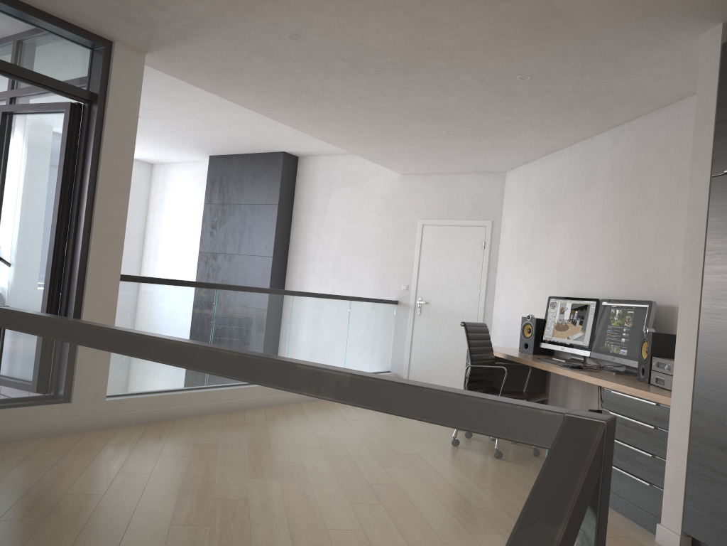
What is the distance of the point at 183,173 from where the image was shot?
10.4 meters

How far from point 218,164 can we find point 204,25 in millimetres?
5654

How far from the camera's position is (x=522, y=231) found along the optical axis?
6663 millimetres

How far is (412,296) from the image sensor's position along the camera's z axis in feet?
25.5

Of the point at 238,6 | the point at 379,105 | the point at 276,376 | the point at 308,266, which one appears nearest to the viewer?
the point at 276,376

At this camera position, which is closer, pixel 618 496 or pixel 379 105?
pixel 618 496

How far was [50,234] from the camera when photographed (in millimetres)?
4312

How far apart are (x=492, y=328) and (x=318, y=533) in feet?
20.8

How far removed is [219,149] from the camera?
908 centimetres

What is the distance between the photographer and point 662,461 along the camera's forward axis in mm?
3334

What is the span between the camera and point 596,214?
5308 millimetres

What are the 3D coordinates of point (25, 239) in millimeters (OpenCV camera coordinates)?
(-2399, -235, 4474)

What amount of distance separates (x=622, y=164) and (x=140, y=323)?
3957mm

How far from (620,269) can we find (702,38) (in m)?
1.95

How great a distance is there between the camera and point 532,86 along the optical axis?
14.5 feet

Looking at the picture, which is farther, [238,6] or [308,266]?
[308,266]

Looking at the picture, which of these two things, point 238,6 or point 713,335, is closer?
point 713,335

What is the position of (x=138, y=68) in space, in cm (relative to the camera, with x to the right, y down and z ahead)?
(-162, -147, 452)

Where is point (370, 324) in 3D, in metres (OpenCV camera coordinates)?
(0.09, 0.61, 7.46)

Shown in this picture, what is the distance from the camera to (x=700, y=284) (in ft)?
10.5

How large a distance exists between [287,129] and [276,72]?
2.88m

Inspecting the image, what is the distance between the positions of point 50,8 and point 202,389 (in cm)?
368

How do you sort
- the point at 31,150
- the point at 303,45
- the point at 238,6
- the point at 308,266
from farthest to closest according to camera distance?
the point at 308,266, the point at 31,150, the point at 303,45, the point at 238,6
